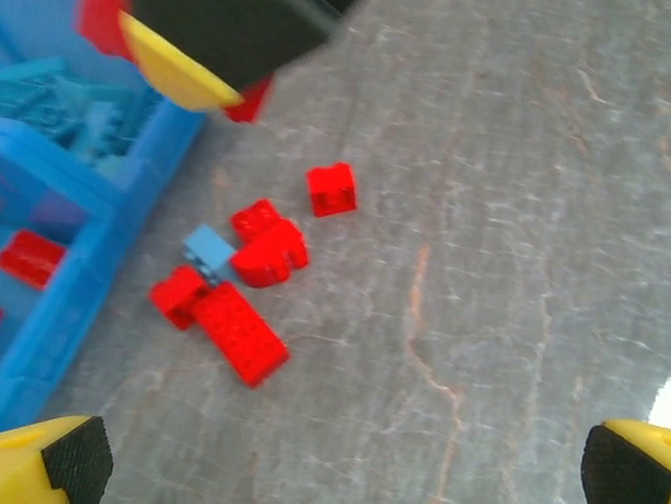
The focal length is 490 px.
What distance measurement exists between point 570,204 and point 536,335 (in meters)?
0.106

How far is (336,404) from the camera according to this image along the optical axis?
0.298 meters

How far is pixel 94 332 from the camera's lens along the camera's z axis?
1.093ft

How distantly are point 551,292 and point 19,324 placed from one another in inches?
14.20

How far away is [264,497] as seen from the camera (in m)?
0.277

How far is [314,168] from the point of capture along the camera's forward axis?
350 millimetres

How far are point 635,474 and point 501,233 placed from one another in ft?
0.922

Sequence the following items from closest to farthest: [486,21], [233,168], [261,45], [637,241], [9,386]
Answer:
[261,45]
[9,386]
[637,241]
[233,168]
[486,21]

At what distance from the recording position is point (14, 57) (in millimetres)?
447

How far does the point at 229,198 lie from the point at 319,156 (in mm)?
78

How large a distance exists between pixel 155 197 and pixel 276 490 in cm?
21.2

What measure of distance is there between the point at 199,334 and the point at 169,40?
22.6cm

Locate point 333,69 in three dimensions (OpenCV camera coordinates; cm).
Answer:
(-0.2, -16.1, 43.7)

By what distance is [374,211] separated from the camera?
1.188ft

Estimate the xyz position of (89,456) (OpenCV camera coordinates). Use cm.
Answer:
(-4.4, 3.7, 8.7)

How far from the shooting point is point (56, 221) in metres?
0.330

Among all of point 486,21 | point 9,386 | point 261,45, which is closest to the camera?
point 261,45

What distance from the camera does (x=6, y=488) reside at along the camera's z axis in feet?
0.217

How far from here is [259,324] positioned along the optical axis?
1.007ft

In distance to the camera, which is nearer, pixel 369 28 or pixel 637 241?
pixel 637 241

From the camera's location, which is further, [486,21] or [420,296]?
[486,21]

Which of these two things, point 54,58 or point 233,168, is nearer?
point 233,168

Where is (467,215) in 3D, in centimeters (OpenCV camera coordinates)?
(9.5, -2.7, 35.5)
